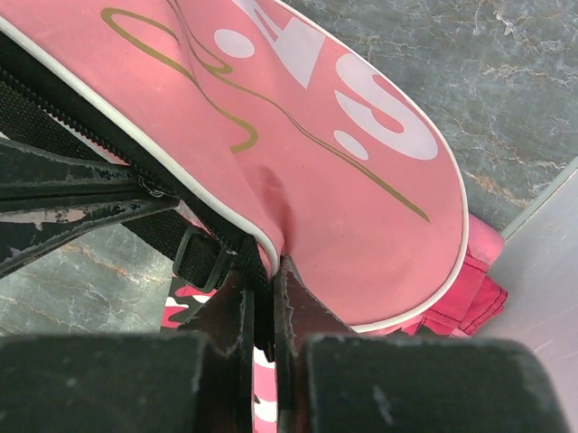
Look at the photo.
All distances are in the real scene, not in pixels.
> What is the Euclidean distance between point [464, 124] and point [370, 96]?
0.139 metres
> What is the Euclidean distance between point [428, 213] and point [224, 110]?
0.108 metres
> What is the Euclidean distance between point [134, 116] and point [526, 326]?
0.364 metres
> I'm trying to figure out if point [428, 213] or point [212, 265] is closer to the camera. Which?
point [212, 265]
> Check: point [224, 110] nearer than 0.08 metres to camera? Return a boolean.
false
